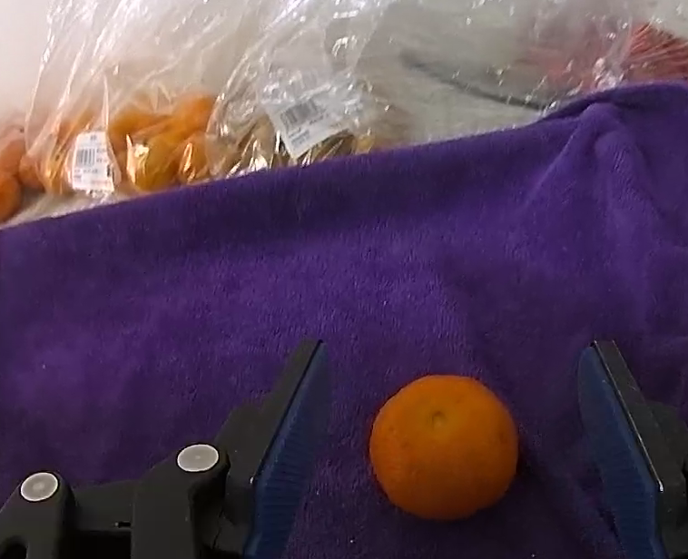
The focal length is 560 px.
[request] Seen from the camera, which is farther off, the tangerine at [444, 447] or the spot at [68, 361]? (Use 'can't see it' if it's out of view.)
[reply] the spot at [68, 361]
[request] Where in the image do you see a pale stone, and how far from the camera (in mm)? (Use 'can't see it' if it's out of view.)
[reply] can't see it
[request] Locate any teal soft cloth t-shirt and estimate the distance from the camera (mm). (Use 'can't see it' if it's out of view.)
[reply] can't see it
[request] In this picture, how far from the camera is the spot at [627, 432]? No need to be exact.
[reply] around 81 millimeters
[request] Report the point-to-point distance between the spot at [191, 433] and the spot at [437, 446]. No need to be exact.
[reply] around 98 millimeters
